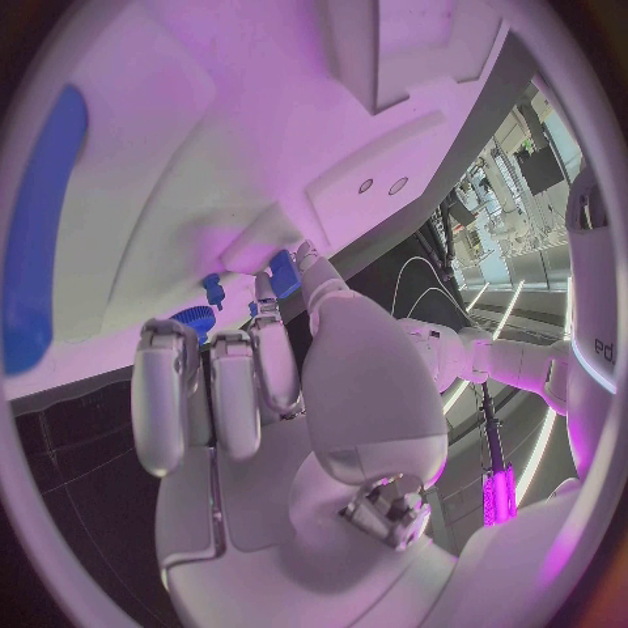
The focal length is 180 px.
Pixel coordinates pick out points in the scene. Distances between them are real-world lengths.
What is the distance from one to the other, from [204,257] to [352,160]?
0.104 m

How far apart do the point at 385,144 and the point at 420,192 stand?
163 mm

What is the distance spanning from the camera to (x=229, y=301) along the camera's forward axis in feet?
0.613

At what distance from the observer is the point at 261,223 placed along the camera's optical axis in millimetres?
100

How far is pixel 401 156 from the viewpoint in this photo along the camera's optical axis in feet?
0.321

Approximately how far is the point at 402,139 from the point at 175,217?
135mm

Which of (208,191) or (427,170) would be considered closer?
(208,191)

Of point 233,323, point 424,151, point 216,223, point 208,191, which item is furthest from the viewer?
point 233,323

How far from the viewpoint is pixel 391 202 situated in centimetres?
17.2

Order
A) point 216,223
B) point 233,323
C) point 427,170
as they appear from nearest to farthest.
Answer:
point 216,223, point 427,170, point 233,323

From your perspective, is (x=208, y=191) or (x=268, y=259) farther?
(x=268, y=259)

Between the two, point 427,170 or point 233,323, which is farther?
point 233,323

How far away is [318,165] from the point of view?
86 mm

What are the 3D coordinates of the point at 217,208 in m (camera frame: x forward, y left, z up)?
(0.073, 0.044, 0.041)

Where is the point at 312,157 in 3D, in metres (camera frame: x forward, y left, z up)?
(0.078, -0.002, 0.065)

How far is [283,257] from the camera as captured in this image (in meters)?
0.134

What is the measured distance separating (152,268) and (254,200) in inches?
2.53

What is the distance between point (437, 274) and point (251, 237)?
78.3 cm

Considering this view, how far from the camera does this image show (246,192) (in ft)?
0.250

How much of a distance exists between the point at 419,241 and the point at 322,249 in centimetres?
64.2

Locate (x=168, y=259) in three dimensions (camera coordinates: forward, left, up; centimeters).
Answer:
(7.7, 7.6, 2.4)

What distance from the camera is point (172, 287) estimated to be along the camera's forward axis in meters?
0.098

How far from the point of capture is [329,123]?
0.063 m
